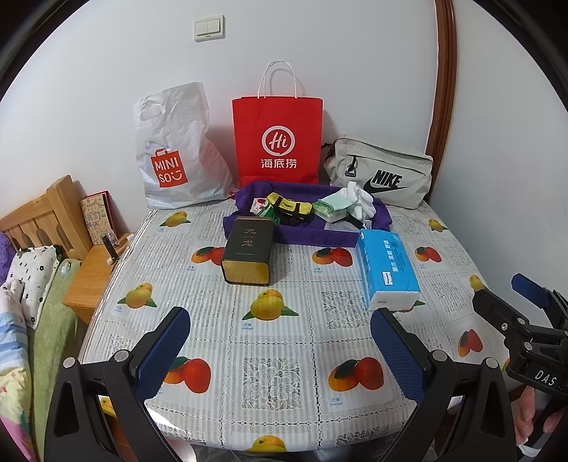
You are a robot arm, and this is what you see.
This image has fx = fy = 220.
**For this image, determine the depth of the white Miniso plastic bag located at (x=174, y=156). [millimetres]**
That's 432 millimetres.

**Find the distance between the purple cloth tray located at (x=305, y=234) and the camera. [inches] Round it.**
17 inches, roughly.

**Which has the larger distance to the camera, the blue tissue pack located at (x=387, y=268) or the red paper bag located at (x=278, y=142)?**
It would be the red paper bag.

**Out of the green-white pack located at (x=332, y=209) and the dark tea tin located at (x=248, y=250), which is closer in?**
The dark tea tin, I think.

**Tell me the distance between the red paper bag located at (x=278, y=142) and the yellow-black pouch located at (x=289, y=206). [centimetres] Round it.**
Roughly 18 centimetres.

